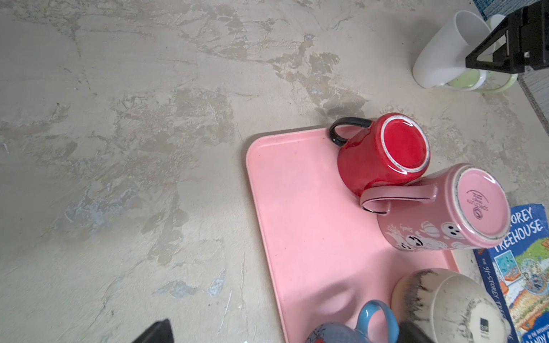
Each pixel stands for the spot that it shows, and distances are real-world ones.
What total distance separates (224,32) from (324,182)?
0.864 feet

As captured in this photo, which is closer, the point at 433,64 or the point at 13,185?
the point at 13,185

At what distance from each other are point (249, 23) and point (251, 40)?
33 millimetres

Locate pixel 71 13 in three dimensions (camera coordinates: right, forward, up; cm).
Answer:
(-26.4, 32.7, 19.3)

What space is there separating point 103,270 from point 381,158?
31.5cm

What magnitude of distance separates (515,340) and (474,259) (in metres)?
0.103

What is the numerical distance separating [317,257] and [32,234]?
0.301m

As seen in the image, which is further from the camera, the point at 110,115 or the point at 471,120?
the point at 471,120

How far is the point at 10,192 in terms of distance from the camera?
253mm

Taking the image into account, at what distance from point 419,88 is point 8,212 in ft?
1.989

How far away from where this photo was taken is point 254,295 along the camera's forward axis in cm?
27.6

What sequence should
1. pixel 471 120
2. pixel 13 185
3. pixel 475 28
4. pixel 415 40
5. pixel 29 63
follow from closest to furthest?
pixel 13 185 < pixel 29 63 < pixel 475 28 < pixel 471 120 < pixel 415 40

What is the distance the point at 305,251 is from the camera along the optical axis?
0.302 m

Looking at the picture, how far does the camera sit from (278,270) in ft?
0.944

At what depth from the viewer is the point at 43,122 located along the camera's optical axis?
28.0 centimetres

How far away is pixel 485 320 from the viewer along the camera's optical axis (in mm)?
234

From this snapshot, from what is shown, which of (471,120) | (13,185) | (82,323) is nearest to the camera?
(82,323)

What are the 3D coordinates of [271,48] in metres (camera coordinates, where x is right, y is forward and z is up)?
(-0.005, 0.391, 0.185)

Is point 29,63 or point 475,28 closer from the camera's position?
point 29,63

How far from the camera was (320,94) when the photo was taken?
1.270 feet

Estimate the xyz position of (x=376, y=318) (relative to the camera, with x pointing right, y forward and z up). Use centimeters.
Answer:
(12.9, 29.8, -17.4)

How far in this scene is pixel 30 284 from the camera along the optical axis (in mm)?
235

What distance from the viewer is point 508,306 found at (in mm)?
327
